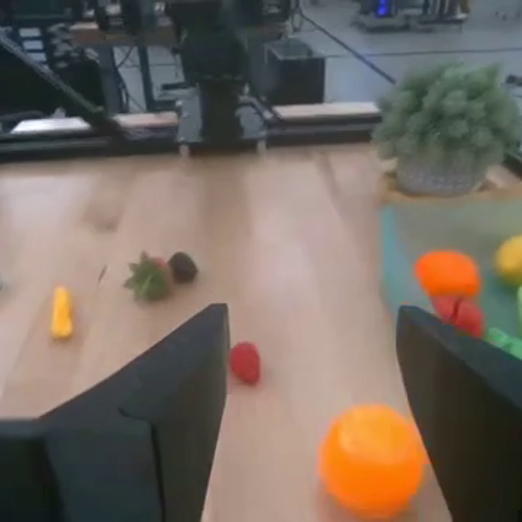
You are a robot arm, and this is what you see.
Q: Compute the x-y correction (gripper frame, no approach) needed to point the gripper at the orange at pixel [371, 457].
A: Aligning the claw with the orange at pixel [371, 457] in the end effector's frame takes 4.0 centimeters right and 11.7 centimeters down.
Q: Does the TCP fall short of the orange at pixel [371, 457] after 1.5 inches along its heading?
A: Yes.
